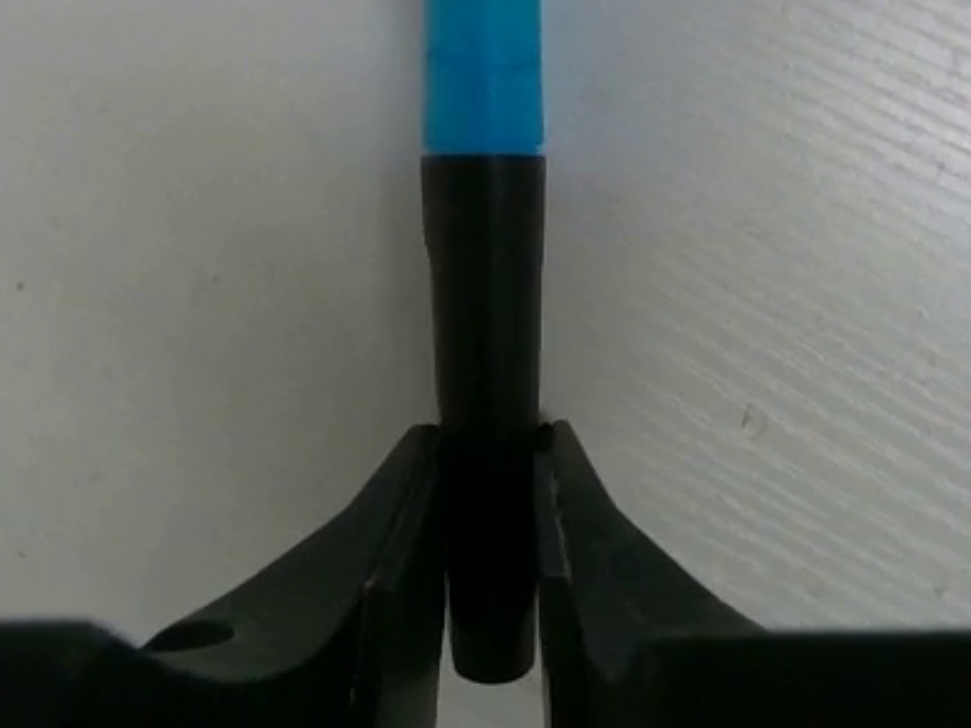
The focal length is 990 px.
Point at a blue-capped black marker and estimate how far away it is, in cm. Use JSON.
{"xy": [485, 6], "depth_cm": 12.9}
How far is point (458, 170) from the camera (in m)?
0.13
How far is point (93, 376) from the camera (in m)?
0.16
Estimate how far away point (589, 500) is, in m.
0.11
